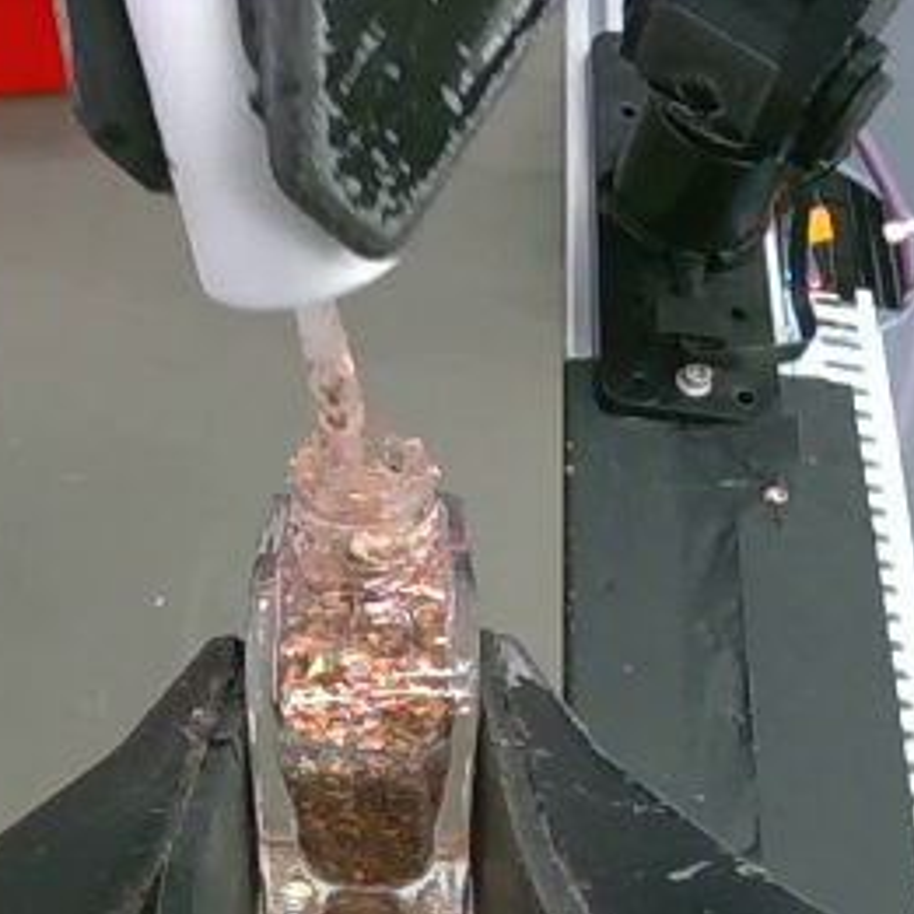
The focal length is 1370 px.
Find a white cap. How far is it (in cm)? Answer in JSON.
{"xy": [264, 257], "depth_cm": 9.8}
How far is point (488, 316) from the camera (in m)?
0.523
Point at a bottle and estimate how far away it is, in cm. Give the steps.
Position in the image: (358, 618)
Endpoints: (250, 682), (478, 682)
Span in the image = 478 - 250 = 228 px
Real span ≈ 2.0 cm
Depth = focal length * real span / span in the image = 1370 * 2.0 / 228 = 12.0 cm
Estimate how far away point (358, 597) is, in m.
0.118
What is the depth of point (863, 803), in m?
0.439
